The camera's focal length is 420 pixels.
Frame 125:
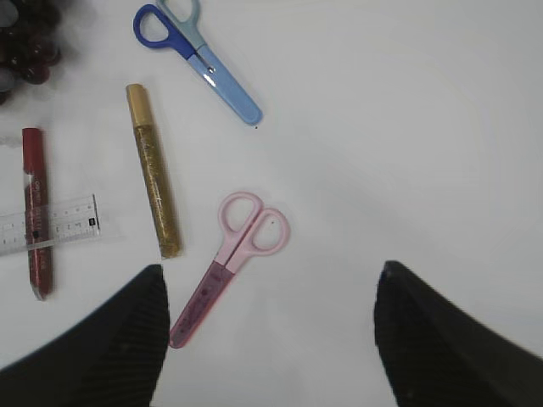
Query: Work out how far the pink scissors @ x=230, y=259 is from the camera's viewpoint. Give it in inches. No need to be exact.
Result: 12 inches
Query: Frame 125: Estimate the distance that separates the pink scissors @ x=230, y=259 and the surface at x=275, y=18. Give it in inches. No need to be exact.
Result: 7 inches
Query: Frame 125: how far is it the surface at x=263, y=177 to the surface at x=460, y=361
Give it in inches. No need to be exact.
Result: 9 inches
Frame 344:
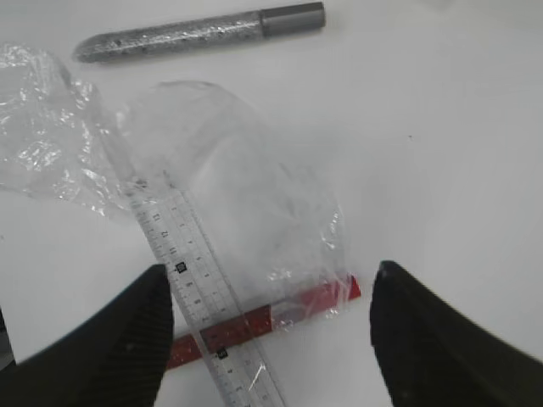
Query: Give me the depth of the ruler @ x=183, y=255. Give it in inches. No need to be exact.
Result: 9 inches
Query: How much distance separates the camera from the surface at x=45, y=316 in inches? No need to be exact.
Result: 9 inches
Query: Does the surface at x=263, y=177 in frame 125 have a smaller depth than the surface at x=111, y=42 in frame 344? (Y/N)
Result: N
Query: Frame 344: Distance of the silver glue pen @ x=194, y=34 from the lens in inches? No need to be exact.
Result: 8 inches
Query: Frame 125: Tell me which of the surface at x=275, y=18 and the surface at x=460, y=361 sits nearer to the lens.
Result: The surface at x=460, y=361
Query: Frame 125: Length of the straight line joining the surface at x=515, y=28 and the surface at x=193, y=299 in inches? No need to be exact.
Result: 11 inches
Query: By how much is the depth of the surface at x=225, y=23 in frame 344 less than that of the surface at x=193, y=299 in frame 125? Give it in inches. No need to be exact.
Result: 3 inches
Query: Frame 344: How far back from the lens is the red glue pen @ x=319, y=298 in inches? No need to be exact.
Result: 9 inches
